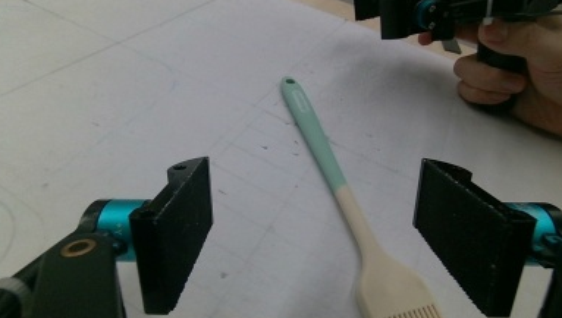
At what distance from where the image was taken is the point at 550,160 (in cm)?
23.1

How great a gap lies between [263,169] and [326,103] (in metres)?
0.084

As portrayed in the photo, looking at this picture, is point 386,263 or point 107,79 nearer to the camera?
point 386,263

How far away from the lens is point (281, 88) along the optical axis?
0.241 metres

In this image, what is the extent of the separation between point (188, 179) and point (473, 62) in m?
0.255

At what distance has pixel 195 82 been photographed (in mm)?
230

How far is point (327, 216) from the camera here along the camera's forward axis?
16.7 centimetres

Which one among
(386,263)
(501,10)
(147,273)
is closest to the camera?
(147,273)

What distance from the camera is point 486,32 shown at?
217 mm

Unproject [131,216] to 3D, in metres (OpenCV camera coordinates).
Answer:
(-0.033, 0.012, 0.069)

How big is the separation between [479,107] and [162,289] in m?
0.284

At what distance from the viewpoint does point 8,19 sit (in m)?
0.248

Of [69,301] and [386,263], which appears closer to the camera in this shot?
[69,301]

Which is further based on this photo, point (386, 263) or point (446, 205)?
point (386, 263)

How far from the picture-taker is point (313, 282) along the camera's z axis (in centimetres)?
14.2

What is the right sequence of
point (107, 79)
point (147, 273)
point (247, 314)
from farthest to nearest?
point (107, 79)
point (247, 314)
point (147, 273)

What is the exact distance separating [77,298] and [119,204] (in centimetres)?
3.0

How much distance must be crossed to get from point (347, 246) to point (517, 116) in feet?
0.681

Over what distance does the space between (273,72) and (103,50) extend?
0.422ft

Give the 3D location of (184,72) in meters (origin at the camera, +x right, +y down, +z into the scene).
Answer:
(-0.071, -0.064, 0.236)

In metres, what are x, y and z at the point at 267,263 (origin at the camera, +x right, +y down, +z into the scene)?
(-0.006, 0.048, 0.145)

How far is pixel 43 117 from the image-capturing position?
18.4 cm

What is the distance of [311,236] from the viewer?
15.8cm
